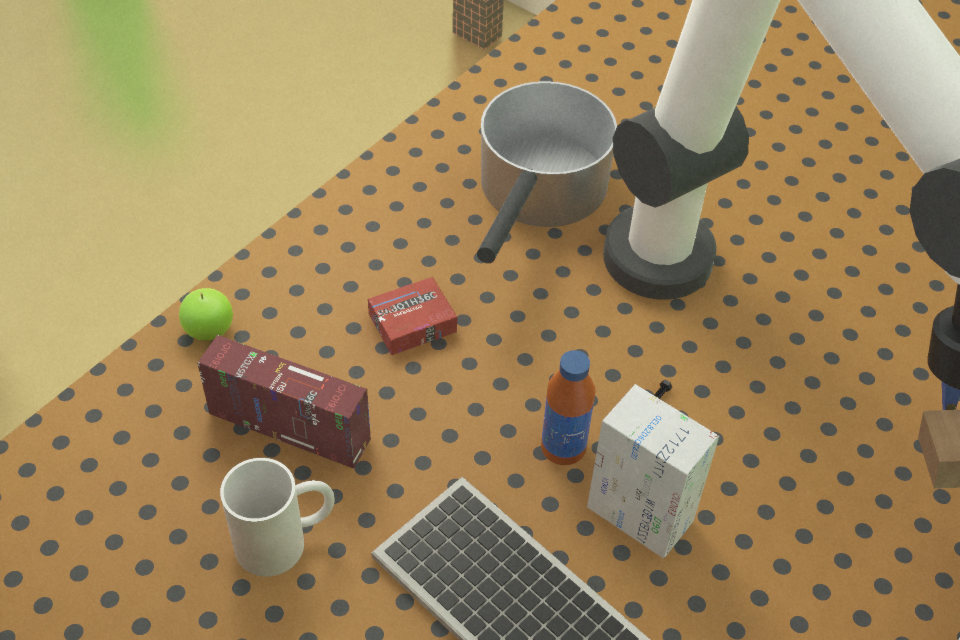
### Before the grasp: does the mug fit within a 0.053 meters grip aperture? Answer yes or no.
no

### Looking at the bottle, how wide is it?
0.05 meters

### I'd like the distance from the camera to the box located at (x=412, y=315).
1.47 meters

### Find the true width of the box located at (x=412, y=315).
0.09 meters

### Estimate the distance between the camera and the mug.
1.30 meters

### I want to know how far the bottle is from the camera.
1.31 meters

